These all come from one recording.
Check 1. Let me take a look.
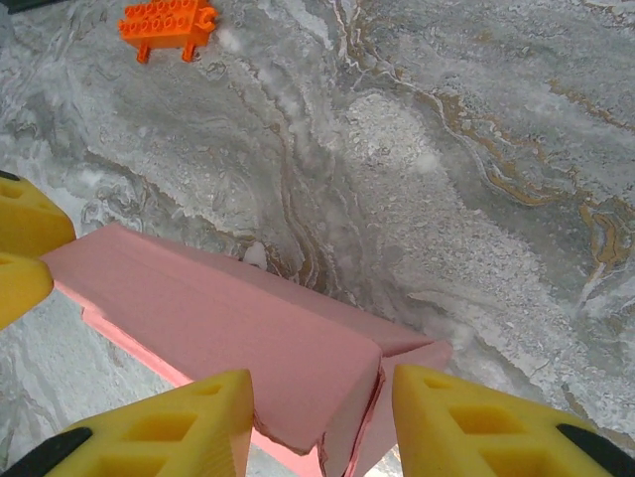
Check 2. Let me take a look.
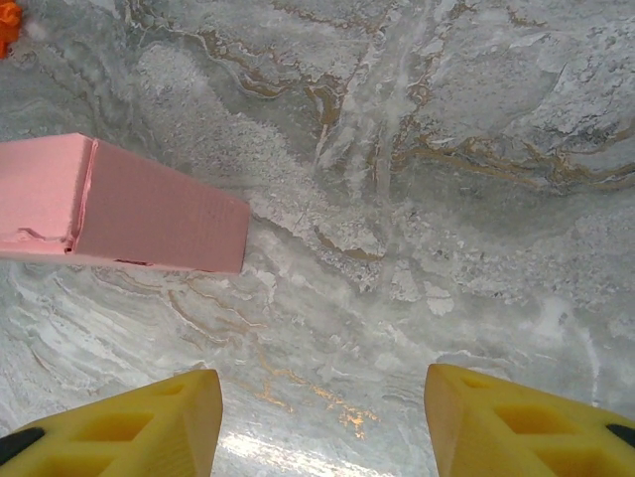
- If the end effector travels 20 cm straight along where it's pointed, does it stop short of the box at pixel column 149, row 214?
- Nope.
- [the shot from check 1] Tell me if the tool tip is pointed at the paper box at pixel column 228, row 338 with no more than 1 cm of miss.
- Nope.
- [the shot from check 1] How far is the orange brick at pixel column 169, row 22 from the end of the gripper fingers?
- 34.0 cm.
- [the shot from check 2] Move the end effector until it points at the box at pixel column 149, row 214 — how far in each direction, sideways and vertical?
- Left: 6.9 cm / up: 1.4 cm.
